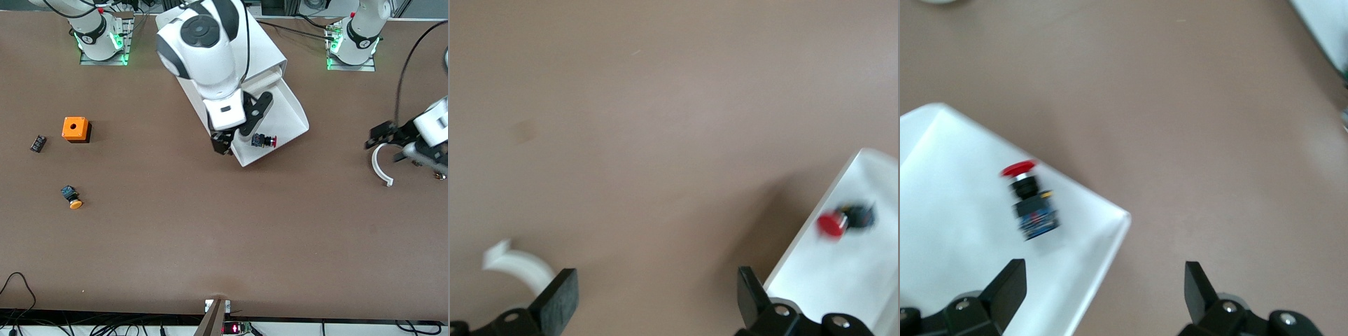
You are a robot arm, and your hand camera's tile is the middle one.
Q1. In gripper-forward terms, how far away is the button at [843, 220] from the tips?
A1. 22.9 cm.

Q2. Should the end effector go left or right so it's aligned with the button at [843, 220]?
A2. Right, I think.

